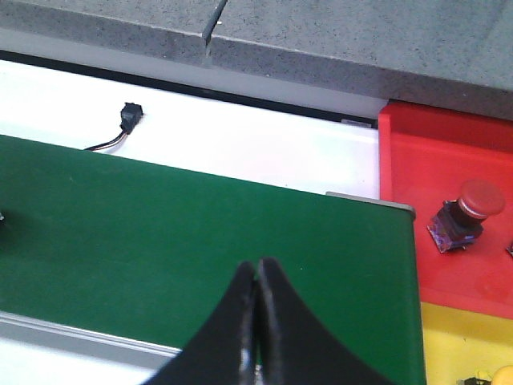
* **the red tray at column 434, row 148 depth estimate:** 0.483 metres
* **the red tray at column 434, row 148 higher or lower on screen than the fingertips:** higher
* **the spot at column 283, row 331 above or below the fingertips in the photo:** below
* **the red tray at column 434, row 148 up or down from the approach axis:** down
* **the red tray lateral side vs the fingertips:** right
